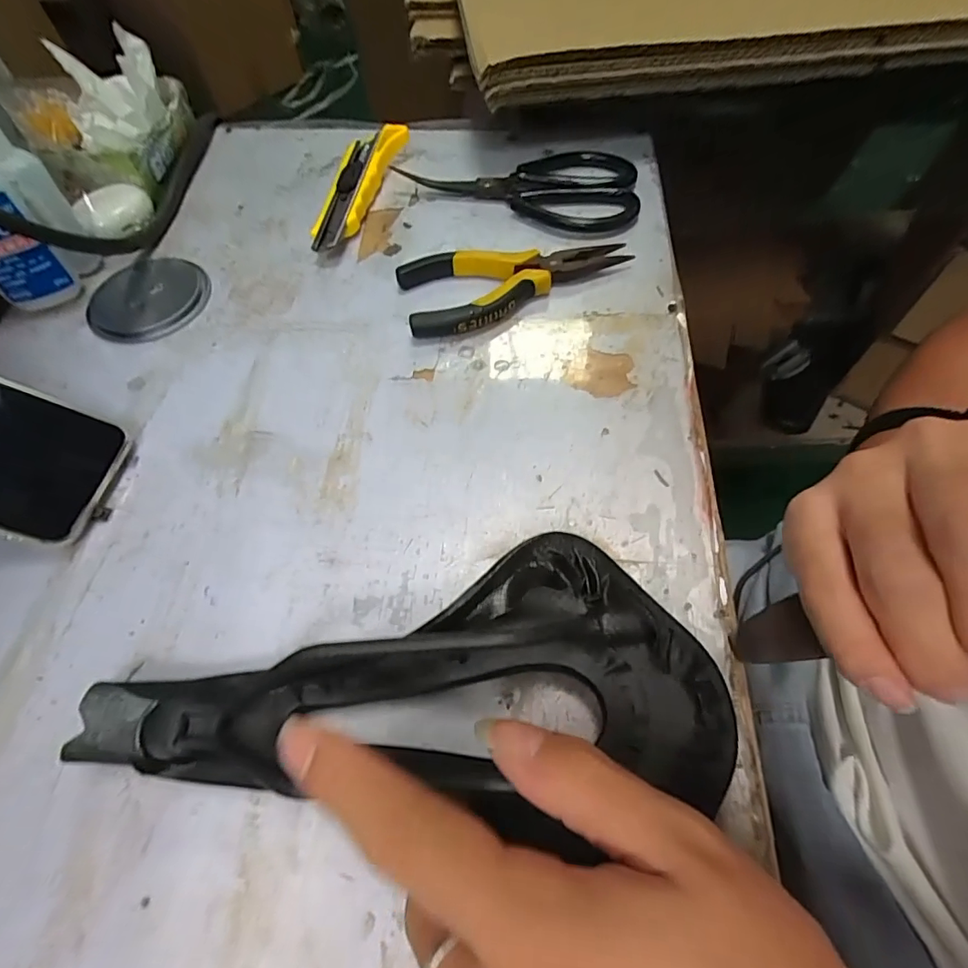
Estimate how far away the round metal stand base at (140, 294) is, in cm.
34.6
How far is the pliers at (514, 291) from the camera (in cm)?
33.9
